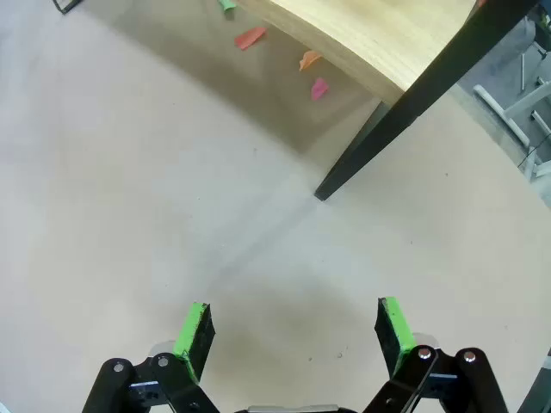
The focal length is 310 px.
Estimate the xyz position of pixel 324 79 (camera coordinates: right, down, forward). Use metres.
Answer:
(0.051, -0.134, 0.291)

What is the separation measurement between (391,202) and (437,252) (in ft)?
0.231

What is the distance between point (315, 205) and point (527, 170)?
1.773m

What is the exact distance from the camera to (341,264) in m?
0.263

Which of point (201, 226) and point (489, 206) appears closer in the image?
point (201, 226)

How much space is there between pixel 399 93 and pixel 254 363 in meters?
0.228

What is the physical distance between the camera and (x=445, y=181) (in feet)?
0.945

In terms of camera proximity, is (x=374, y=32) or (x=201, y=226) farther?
(x=201, y=226)

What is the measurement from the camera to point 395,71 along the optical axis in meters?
0.113

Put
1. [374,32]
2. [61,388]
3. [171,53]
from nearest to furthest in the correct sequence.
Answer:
[374,32] → [61,388] → [171,53]

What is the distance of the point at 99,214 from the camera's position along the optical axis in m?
0.247

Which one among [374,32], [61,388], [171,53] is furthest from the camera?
[171,53]

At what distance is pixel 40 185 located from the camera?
0.244m

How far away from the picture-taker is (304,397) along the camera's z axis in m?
0.241

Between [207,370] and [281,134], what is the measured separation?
0.217 m

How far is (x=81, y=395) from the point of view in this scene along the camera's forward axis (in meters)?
0.216

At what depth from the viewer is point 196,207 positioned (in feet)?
0.846

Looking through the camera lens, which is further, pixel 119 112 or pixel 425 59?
pixel 119 112

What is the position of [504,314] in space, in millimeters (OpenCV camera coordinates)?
(265, 117, 274)

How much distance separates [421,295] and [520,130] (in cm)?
176.7

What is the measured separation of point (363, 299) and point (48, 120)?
0.359 meters

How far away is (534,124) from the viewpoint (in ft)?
4.541

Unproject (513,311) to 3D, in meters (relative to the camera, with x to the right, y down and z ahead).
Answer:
(0.282, 0.117, 0.276)
